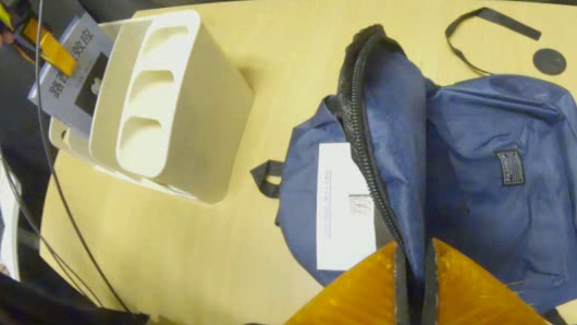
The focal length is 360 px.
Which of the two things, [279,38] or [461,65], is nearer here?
[461,65]

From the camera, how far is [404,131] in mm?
144

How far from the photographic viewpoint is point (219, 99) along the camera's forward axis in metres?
0.506

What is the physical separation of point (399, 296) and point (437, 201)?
300 mm

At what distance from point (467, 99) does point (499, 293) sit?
0.361 meters

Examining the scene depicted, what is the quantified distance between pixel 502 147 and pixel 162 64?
45.7 centimetres

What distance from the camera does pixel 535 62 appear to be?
40.9 cm

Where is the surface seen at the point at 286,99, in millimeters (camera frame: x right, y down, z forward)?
(-4, -113, 567)

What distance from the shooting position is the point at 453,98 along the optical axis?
397 mm

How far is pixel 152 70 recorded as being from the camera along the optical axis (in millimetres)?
450

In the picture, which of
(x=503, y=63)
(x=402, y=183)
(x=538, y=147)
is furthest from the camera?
(x=503, y=63)

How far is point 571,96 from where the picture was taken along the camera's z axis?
32.9cm

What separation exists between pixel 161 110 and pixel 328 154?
224mm

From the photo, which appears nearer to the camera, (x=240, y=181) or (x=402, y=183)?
(x=402, y=183)

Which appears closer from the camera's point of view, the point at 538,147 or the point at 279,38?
the point at 538,147

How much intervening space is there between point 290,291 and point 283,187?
161mm

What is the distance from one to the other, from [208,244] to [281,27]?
462mm

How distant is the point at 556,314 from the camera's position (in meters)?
0.295

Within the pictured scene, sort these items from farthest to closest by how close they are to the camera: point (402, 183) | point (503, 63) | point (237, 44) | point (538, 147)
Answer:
point (237, 44)
point (503, 63)
point (538, 147)
point (402, 183)

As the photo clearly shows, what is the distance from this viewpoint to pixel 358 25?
571mm

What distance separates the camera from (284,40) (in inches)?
24.59

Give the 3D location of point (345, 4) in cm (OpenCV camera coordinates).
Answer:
(9.5, -34.0, 60.6)

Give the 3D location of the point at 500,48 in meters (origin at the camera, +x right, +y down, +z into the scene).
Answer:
(0.324, -0.199, 0.444)
